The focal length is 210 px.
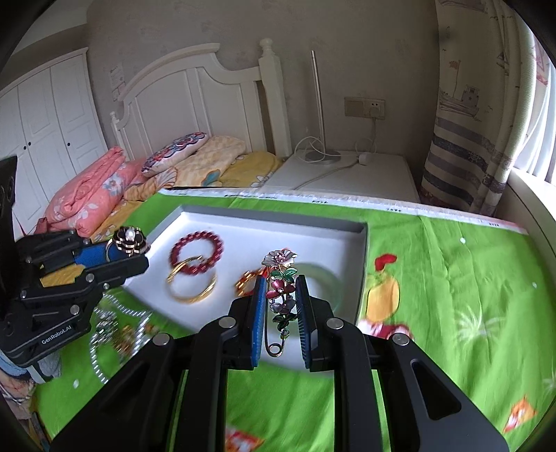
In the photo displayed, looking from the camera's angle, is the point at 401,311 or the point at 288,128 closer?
the point at 401,311

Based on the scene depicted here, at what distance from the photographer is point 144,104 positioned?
1.050 m

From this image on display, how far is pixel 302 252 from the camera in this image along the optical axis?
25.0 cm

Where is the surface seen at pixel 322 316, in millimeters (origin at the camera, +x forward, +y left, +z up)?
(88, -19, -38)

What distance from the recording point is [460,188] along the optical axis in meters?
0.457

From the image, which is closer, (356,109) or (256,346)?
(256,346)

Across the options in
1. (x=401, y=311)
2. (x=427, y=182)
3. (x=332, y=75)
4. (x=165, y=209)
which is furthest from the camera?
(x=332, y=75)

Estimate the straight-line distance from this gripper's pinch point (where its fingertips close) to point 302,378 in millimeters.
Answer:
85

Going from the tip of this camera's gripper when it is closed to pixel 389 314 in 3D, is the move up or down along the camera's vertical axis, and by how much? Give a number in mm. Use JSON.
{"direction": "down", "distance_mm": 43}

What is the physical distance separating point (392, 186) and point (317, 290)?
566mm

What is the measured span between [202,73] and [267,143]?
1.742ft

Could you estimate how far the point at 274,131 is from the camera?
0.916 metres

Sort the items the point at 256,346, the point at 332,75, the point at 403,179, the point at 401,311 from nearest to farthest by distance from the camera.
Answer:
the point at 256,346 < the point at 401,311 < the point at 403,179 < the point at 332,75

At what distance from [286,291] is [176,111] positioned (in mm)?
1316

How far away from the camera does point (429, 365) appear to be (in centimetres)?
4.9

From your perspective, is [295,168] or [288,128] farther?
[288,128]

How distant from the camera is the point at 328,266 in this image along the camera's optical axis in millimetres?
228

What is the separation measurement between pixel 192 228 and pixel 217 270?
0.104 m

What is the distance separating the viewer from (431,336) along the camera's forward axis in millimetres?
140

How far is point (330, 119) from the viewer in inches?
32.74

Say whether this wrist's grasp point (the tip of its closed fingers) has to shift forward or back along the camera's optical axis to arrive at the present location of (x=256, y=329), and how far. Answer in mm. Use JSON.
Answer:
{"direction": "back", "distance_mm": 52}

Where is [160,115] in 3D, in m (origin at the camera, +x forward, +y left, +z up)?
(1.078, 0.763, 0.734)

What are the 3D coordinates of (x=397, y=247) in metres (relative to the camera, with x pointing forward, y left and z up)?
(0.233, -0.143, -0.021)

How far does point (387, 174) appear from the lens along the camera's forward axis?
677mm

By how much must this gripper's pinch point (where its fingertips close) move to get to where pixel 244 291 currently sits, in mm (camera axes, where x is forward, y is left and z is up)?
(85, 37, -28)

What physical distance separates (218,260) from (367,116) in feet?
2.794

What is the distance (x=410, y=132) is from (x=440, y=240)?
0.742 metres
